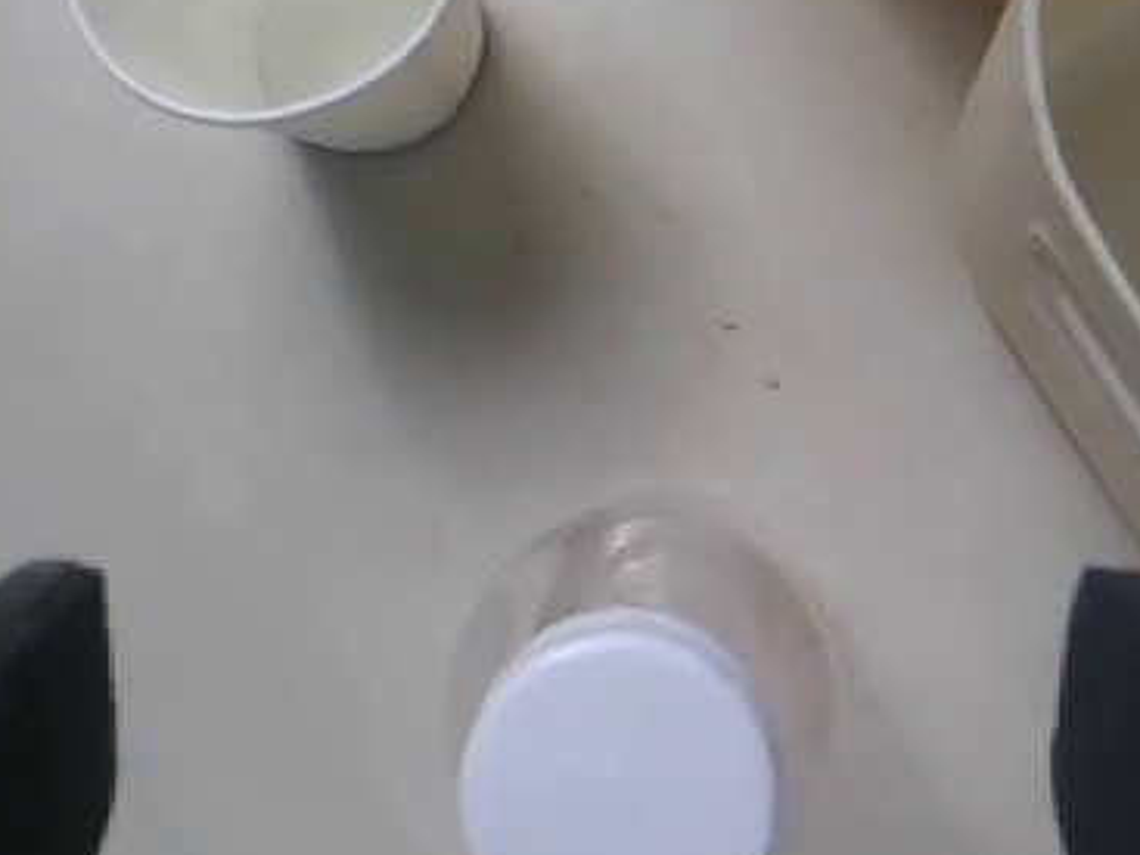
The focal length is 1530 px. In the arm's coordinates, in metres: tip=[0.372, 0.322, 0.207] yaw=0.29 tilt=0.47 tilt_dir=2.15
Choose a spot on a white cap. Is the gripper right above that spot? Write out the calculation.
White cap: at (613, 785)
Spot straight below the gripper: (716, 503)
Gap right in the image ≈ -0.005 m
Gap up in the image ≈ -0.024 m
Image right, in the arm's axes = (cos(yaw), sin(yaw)) = (cos(0.29), sin(0.29)) = (0.958, 0.286)
Image up, in the arm's axes = (-sin(yaw), cos(yaw)) = (-0.286, 0.958)
Move = gap right · image right + gap up · image up = -0.005 · (0.958, 0.286) + (-0.024) · (-0.286, 0.958) = (0.002, -0.024) m
Goal = tip + move = (0.372, 0.322) + (0.002, -0.024) = (0.374, 0.298) m
Distance to move = √(0.002² + (-0.024)²) = 0.024 m
Lined up (within 0.02 m)? 0.024 ≥ 0.02, so no
